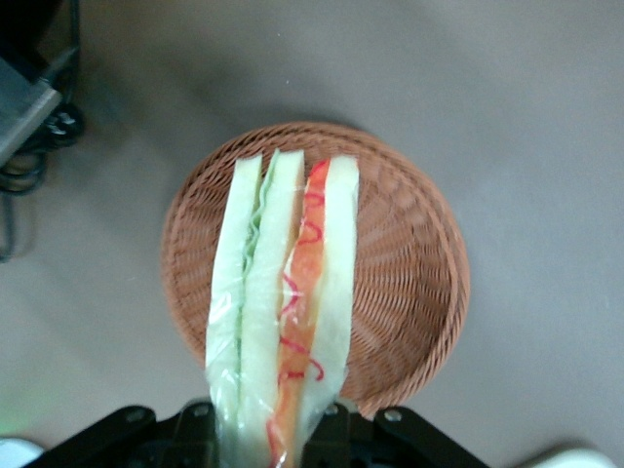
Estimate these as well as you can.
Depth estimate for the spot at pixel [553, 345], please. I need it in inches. Around 14.7 in.
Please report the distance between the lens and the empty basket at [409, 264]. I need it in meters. About 0.371 m from the camera.
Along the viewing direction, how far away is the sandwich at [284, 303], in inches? It's about 4.7 in away.
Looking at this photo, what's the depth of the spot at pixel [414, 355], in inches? Close to 14.2 in.
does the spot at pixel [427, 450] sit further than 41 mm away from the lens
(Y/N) Y
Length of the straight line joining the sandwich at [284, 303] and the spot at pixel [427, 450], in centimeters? About 5.6 cm, straight-line.
